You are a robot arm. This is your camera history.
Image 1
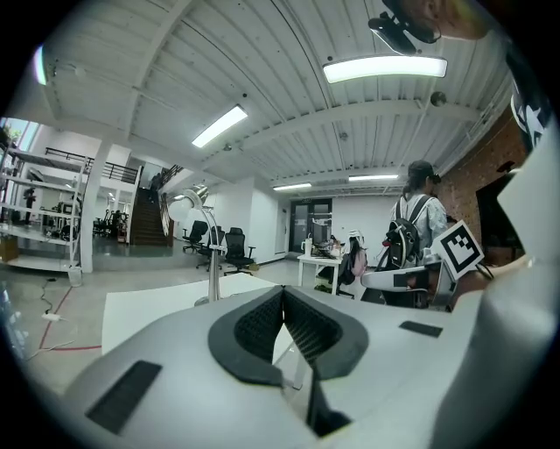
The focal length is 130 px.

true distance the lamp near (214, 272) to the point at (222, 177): 4.2m
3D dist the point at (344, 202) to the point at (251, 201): 3.4m
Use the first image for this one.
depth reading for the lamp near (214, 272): 0.4m
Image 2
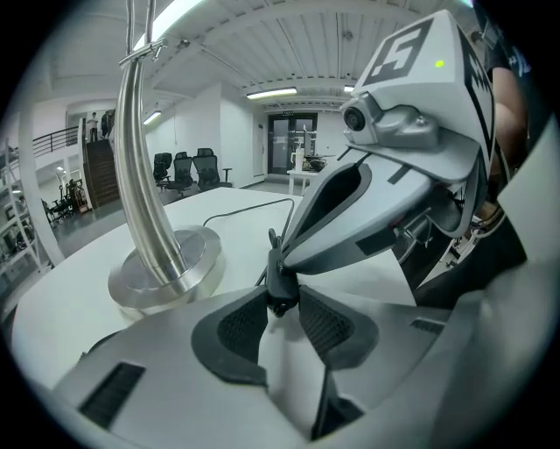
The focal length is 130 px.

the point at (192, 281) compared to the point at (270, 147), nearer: the point at (192, 281)
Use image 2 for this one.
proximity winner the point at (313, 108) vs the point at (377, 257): the point at (377, 257)
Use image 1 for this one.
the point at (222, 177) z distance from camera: 3.9m
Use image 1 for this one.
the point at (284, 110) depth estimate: 1.7m
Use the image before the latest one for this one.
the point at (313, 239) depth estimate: 2.1m
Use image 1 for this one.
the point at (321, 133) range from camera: 2.1m
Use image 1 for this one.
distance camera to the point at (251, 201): 3.8m
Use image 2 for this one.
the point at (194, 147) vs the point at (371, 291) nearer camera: the point at (371, 291)
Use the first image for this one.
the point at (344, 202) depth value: 4.7m
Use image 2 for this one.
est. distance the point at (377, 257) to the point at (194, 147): 4.1m
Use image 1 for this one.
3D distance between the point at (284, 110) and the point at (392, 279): 2.3m
